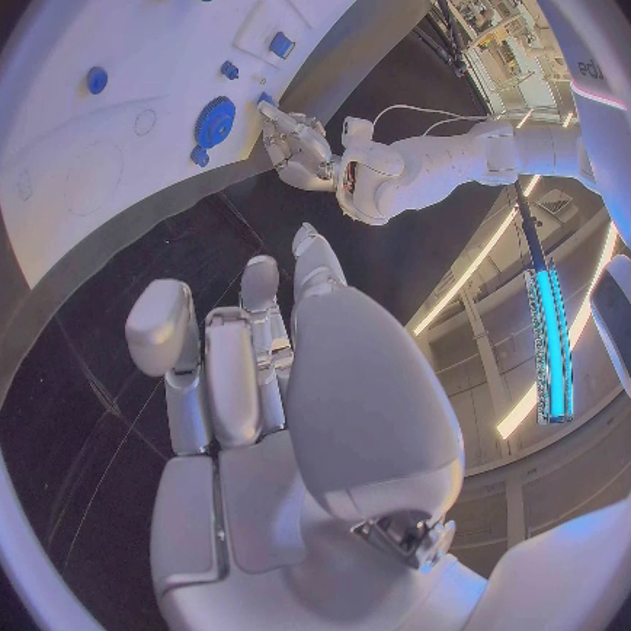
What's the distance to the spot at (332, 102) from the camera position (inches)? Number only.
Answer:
18.4
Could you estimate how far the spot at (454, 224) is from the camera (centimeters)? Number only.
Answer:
109.2
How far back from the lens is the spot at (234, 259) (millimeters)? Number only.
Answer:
783
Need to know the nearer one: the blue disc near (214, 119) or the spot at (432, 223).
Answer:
blue disc near (214, 119)
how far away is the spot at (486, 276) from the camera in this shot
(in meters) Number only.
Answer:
2.337
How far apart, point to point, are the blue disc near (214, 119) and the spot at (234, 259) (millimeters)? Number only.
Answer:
649
